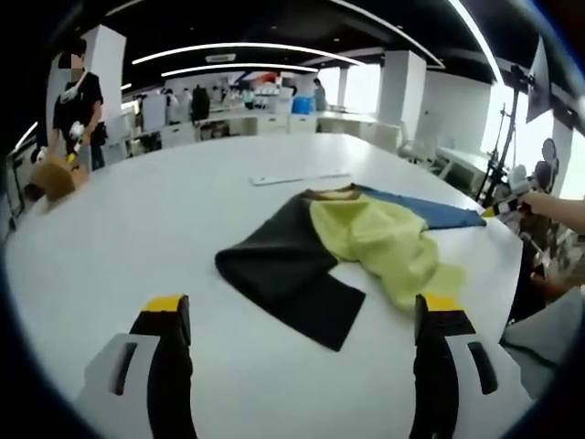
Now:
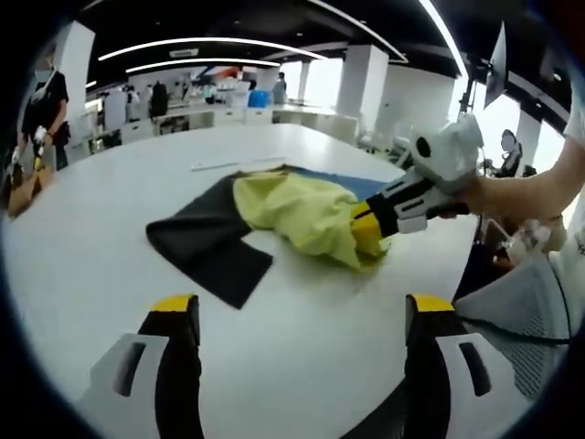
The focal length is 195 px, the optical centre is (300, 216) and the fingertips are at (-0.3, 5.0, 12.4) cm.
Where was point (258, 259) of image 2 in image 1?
[350, 297]
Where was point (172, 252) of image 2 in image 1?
[253, 289]
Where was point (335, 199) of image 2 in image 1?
[419, 231]
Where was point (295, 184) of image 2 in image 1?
[377, 211]
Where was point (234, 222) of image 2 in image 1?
[319, 254]
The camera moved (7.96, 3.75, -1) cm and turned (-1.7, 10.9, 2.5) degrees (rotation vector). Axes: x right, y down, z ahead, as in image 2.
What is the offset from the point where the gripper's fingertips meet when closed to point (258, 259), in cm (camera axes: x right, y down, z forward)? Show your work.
Same point in image 1: (350, 297)
Lens distortion: too large to triangulate
Depth ≈ 25.2 cm
Right of the camera ≈ -5.7 cm
Down from the camera ≈ 5.7 cm
From the fingertips = (right, down, depth) − fingertips = (-5.7, 5.7, 25.2) − (-0.3, 5.0, 12.4) = (-5.4, 0.7, 12.8) cm
Between the fingers? no
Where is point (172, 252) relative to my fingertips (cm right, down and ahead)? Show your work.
Same point in image 1: (253, 289)
Lens distortion: too large to triangulate
Depth ≈ 21.9 cm
Right of the camera ≈ -17.4 cm
Down from the camera ≈ 5.0 cm
From the fingertips = (right, down, depth) − fingertips = (-17.4, 5.0, 21.9) − (-0.3, 5.0, 12.4) = (-17.1, 0.0, 9.5) cm
Between the fingers? no
